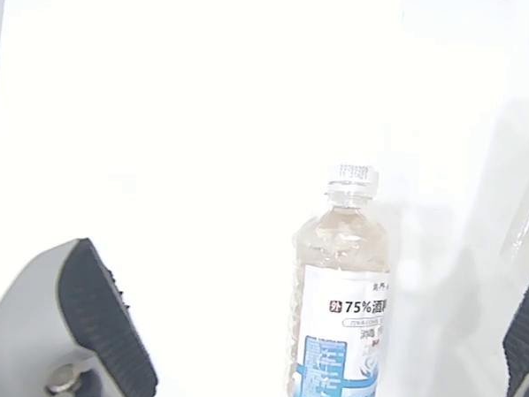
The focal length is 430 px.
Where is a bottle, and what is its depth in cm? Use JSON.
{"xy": [340, 297], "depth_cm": 25.4}
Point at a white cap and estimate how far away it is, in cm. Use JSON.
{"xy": [356, 180], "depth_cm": 26.1}
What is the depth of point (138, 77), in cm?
30.3
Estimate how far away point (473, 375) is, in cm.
32.4
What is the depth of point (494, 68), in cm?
28.3
